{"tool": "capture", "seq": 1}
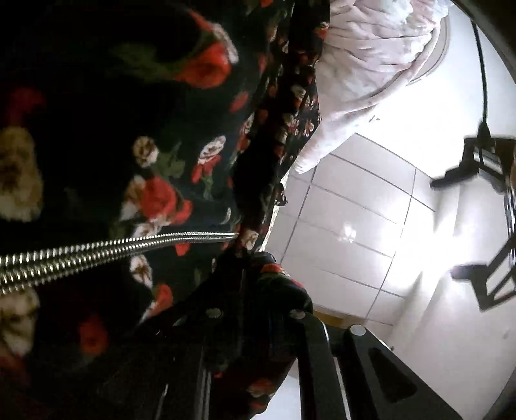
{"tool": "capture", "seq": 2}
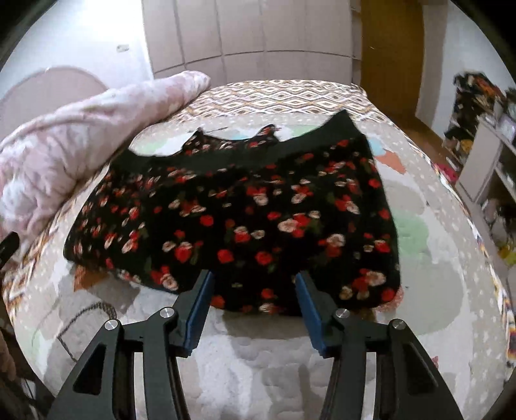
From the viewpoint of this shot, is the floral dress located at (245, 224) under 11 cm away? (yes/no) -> No.
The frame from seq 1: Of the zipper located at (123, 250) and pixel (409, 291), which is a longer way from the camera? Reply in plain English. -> When the zipper located at (123, 250) and pixel (409, 291) are compared by camera distance, the farther is pixel (409, 291).
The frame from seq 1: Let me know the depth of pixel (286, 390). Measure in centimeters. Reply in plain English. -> The photo places pixel (286, 390) at a depth of 201.4 cm.
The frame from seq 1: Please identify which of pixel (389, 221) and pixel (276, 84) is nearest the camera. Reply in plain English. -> For pixel (389, 221) versus pixel (276, 84), closer to the camera is pixel (276, 84).
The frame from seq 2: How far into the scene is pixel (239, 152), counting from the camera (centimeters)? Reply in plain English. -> Relative to the camera, pixel (239, 152) sits at a depth of 34.6 cm.
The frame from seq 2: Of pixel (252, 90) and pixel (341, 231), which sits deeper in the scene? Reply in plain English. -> Of pixel (252, 90) and pixel (341, 231), the more distant from the viewpoint is pixel (252, 90).
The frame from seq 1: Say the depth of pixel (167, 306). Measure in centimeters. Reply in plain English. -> The camera sees pixel (167, 306) at a depth of 7.7 cm.
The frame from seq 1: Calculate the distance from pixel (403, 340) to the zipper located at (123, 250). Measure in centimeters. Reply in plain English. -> The Euclidean distance from pixel (403, 340) to the zipper located at (123, 250) measures 291.1 cm.
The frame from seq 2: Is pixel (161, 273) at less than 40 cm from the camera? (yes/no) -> Yes.
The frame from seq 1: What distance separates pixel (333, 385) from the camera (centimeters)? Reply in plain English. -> The depth of pixel (333, 385) is 4.1 cm.
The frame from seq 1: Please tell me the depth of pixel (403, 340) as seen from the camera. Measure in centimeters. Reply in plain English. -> Pixel (403, 340) sits 164.5 cm from the camera.
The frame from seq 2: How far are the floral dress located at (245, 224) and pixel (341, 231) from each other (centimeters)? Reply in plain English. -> distance from the floral dress located at (245, 224) to pixel (341, 231) is roughly 9.6 cm
